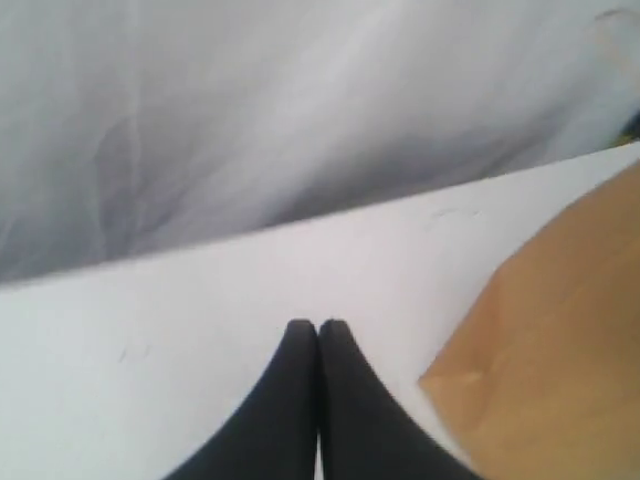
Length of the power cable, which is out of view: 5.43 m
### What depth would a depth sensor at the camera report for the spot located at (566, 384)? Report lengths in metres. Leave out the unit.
0.31

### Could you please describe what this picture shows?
A blurry close-up shows a dark gripper pointing over a plain white surface, with a brown, paper-like object at the right and a greyish-white, sheet-like backdrop behind.

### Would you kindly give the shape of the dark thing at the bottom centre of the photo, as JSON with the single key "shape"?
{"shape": "roughly triangular, tapering towards the top"}

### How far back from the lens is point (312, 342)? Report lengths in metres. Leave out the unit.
0.10

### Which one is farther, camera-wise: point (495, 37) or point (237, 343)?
point (495, 37)

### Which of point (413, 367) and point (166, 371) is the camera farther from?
point (413, 367)

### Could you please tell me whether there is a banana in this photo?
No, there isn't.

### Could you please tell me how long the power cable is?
5.43 m

